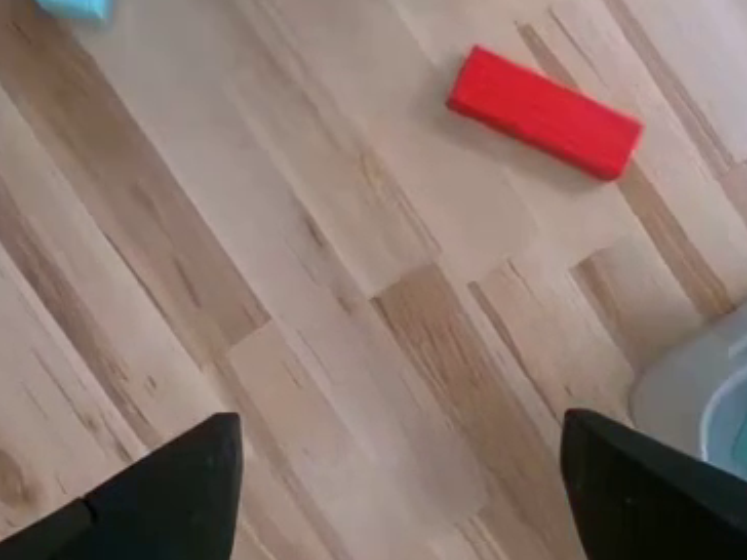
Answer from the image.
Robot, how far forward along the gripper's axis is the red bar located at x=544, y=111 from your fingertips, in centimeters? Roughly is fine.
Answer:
23 cm
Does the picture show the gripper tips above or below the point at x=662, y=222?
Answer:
below
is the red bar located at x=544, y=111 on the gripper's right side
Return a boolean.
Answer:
true
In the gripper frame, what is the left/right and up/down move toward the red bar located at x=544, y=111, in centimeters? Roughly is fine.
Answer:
right 8 cm, up 4 cm
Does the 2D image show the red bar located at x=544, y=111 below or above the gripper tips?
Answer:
above
